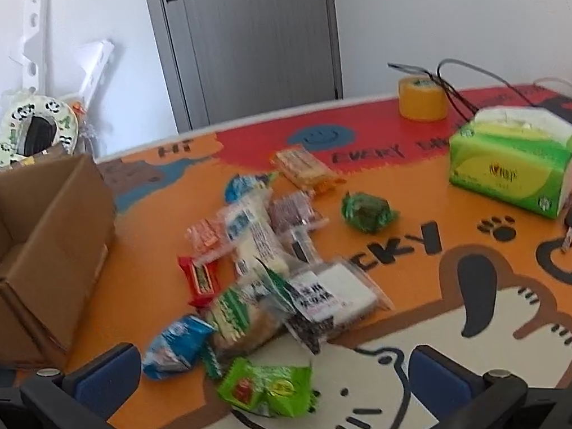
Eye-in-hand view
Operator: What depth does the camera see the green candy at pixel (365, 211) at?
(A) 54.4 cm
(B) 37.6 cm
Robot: (B) 37.6 cm
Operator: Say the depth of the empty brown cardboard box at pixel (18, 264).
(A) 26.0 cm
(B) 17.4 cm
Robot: (A) 26.0 cm
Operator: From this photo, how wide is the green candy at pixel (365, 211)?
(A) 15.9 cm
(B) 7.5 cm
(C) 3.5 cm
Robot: (C) 3.5 cm
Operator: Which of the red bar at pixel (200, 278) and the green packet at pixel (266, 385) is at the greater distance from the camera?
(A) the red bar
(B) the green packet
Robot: (A) the red bar
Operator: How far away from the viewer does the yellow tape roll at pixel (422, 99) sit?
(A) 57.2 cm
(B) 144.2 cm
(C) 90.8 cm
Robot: (A) 57.2 cm
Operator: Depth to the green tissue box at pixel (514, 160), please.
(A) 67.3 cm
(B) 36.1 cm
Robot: (B) 36.1 cm
